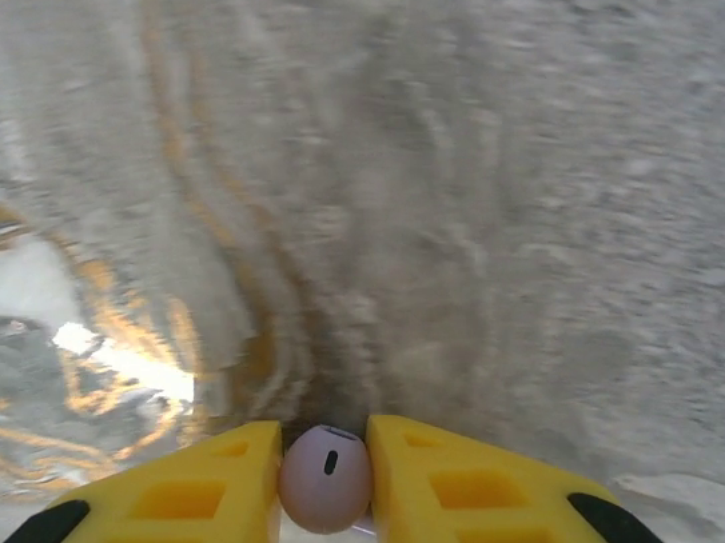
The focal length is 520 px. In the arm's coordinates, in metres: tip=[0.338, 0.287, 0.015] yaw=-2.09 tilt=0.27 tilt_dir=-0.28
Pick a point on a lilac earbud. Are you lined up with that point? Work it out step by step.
Lilac earbud: pixel (325, 474)
Spot straight below the gripper: (328, 442)
Error right in the image ~ -0.001 m
Error up in the image ~ 0.000 m
Image right, in the arm's axes = (cos(yaw), sin(yaw)) = (cos(-2.09), sin(-2.09)) = (-0.496, -0.868)
Image up, in the arm's axes = (-sin(yaw), cos(yaw)) = (0.868, -0.496)
Move = error right * image right + error up * image up = -0.001 * (-0.496, -0.868) + 0.000 * (0.868, -0.496) = (0.000, 0.001) m
Target = tip + move = (0.338, 0.287) + (0.000, 0.001) = (0.338, 0.288) m
Length of the move = sqrt(0.000**2 + 0.001**2) = 0.001 m
Lined up (within 0.02 m)? 0.001 < 0.02, so yes
